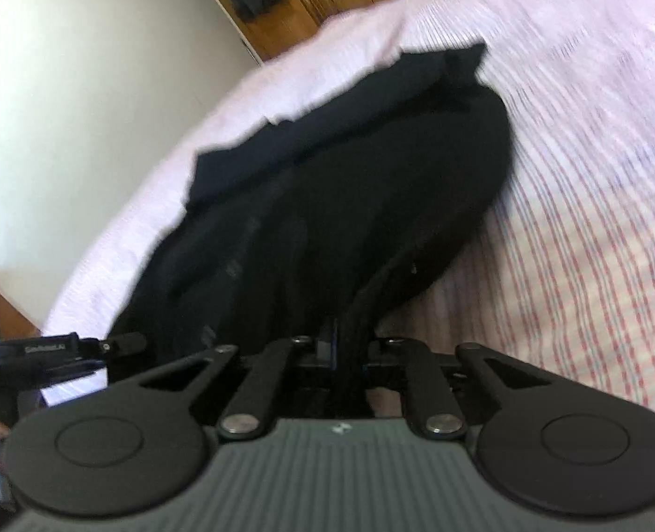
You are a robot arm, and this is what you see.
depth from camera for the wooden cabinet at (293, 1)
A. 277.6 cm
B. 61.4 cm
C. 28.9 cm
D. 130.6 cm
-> A. 277.6 cm
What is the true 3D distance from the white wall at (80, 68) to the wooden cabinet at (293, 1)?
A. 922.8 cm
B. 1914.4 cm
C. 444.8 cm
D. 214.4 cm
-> D. 214.4 cm
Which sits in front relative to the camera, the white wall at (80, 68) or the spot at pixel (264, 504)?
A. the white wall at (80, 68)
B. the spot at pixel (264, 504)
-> B. the spot at pixel (264, 504)
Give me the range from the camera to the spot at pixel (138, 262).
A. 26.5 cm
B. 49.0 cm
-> B. 49.0 cm
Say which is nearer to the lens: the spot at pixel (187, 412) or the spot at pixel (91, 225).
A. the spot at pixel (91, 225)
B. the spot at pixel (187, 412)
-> B. the spot at pixel (187, 412)
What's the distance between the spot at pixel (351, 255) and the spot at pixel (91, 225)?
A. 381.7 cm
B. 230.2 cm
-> B. 230.2 cm
